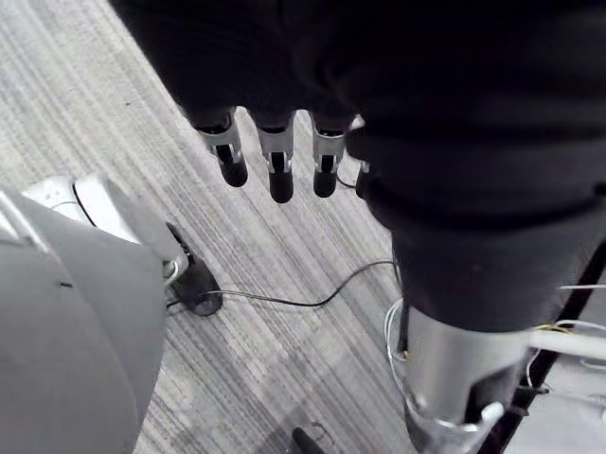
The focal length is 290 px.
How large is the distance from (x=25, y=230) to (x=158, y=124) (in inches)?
18.62

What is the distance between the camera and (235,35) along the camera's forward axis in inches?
2.44

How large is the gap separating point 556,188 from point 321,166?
123mm

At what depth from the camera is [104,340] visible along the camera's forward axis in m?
0.149

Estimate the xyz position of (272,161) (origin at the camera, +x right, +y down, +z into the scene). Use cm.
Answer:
(-2.1, -4.3, 15.7)

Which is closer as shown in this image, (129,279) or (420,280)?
(420,280)

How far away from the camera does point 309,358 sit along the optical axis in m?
0.615

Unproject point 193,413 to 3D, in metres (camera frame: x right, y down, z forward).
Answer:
(-0.212, 0.317, 0.525)

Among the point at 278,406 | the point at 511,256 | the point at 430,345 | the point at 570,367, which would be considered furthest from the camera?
the point at 570,367

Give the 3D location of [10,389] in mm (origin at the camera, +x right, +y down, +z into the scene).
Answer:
(-100, 50, 95)

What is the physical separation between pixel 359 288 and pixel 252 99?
0.625m

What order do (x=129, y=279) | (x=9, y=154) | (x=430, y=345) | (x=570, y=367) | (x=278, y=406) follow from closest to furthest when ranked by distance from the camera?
(x=430, y=345) → (x=129, y=279) → (x=9, y=154) → (x=278, y=406) → (x=570, y=367)

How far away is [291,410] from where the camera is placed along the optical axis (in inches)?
23.27

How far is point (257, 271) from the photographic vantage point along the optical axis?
0.588 meters

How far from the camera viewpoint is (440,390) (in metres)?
0.108

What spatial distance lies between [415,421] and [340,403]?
1.873 ft

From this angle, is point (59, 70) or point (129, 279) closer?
point (129, 279)

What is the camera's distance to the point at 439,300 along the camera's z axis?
0.257 ft

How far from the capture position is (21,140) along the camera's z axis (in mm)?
453

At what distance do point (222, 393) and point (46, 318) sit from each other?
50.3 cm

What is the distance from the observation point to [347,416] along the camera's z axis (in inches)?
25.00

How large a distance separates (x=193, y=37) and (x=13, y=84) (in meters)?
0.629

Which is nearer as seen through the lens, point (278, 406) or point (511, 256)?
point (511, 256)
